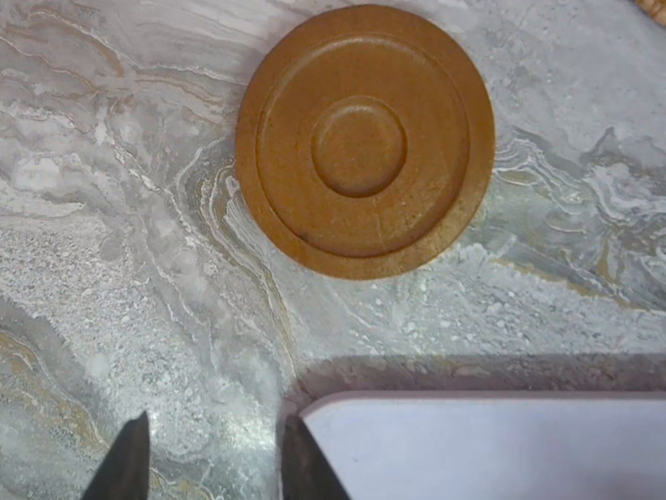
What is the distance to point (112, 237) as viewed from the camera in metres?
0.19

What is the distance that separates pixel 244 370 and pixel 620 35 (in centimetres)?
21.4

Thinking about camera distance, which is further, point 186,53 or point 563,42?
point 563,42

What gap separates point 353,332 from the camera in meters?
0.22

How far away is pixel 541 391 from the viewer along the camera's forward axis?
23.0 cm

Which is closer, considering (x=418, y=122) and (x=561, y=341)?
(x=418, y=122)

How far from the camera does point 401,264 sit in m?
0.21

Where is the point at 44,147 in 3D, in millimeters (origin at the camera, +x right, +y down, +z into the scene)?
(-134, -44, 174)

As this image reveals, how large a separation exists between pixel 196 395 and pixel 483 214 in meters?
0.15

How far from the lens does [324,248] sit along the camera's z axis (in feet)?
0.66

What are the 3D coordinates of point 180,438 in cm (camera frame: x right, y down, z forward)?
(-7.6, 8.7, 21.4)

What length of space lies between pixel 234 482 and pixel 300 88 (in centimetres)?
17.9

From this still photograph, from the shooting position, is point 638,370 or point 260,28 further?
point 638,370

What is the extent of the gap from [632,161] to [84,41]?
0.25 meters

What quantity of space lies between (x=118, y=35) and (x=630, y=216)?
0.24 m

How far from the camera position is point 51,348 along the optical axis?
193mm

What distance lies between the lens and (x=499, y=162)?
0.22m

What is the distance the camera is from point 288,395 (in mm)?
219

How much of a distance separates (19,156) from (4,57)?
0.04 m

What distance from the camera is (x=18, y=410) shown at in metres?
0.20

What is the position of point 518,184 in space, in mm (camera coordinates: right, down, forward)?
(78, -29, 220)
